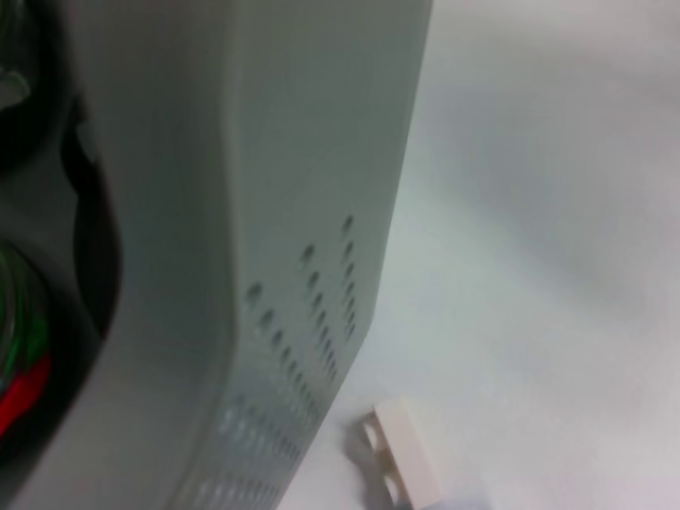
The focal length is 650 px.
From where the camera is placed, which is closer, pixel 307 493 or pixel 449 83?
pixel 307 493

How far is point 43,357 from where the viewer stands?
0.180 m

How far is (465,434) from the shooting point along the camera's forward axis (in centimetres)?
19.9

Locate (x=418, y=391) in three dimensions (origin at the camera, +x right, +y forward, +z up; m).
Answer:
(0.027, 0.204, -0.042)

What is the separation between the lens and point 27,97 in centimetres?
23.3

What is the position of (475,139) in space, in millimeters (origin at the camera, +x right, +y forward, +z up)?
(51, 233, 43)

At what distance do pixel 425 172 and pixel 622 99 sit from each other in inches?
3.02

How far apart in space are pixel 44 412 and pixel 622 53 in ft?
0.764

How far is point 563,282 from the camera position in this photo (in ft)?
0.700

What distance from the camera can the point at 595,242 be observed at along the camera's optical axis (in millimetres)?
218

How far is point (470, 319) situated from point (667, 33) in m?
0.137

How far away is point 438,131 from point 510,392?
95mm

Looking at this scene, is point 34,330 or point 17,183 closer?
point 34,330

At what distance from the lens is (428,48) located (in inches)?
9.77

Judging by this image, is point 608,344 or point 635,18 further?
point 635,18

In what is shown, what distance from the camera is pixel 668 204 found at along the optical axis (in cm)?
22.1

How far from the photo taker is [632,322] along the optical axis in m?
0.208

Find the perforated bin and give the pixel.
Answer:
(286, 266)
